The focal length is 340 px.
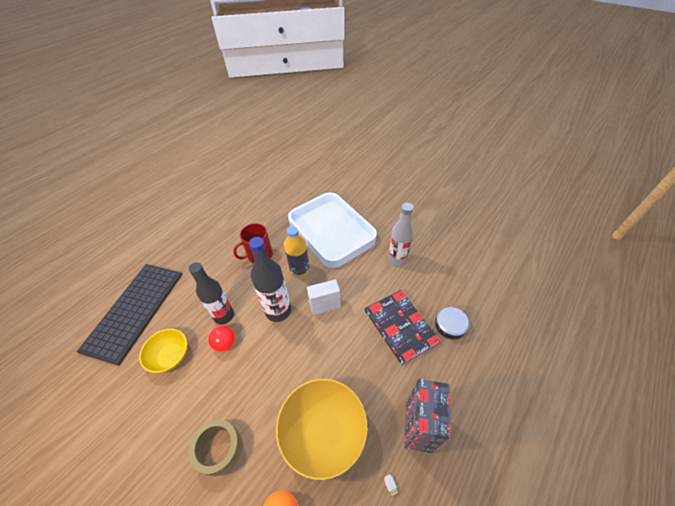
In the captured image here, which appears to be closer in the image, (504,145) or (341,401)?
(341,401)

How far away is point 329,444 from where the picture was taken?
750 millimetres

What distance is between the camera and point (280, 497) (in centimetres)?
64.5

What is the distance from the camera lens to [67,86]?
1.884 meters

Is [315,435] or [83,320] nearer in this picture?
[315,435]

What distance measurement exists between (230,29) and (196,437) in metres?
1.777

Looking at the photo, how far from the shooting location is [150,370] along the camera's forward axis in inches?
32.41

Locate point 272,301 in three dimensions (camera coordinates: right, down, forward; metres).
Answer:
(-0.166, 0.123, 0.857)

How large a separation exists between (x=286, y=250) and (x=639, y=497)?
37.18 inches

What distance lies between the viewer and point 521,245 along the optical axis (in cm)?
109.6

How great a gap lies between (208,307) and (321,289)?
0.960 feet

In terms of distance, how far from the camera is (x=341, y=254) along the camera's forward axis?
3.566ft

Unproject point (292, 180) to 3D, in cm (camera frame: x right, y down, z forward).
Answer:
(-17.8, -28.8, 133.0)

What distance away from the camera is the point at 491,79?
1.820 metres

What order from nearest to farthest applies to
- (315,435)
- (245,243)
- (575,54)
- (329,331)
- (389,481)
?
(389,481) < (315,435) < (329,331) < (245,243) < (575,54)

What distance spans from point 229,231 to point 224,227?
0.030m

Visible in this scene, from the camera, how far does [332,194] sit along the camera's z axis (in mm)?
1216
